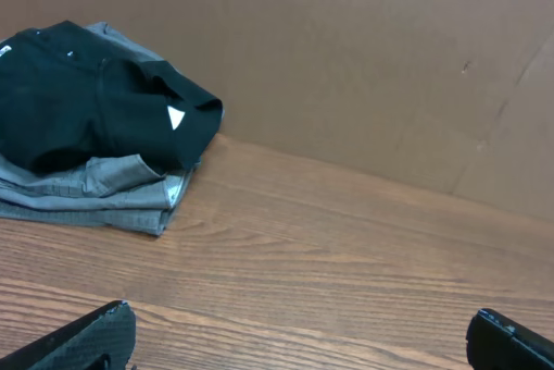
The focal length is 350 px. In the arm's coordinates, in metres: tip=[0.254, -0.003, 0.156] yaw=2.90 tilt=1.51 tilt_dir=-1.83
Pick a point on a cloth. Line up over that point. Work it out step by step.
Cloth: at (65, 93)
Spot straight below the gripper: below the image
Gap right in the image ≈ -0.218 m
Gap up in the image ≈ 0.276 m
Image right, in the arm's axes = (cos(yaw), sin(yaw)) = (cos(2.90), sin(2.90)) = (-0.971, 0.239)
Image up, in the arm's axes = (-sin(yaw), cos(yaw)) = (-0.239, -0.971)
Move = gap right × image right + gap up × image up = -0.218 × (-0.971, 0.239) + 0.276 × (-0.239, -0.971) = (0.146, -0.320) m
Target = tip + move = (0.254, -0.003) + (0.146, -0.320) = (0.400, -0.323) m
Length of the move = √(0.146² + (-0.320)²) = 0.352 m
Lined up already (within 0.02 m)? 0.352 ≥ 0.02, so no
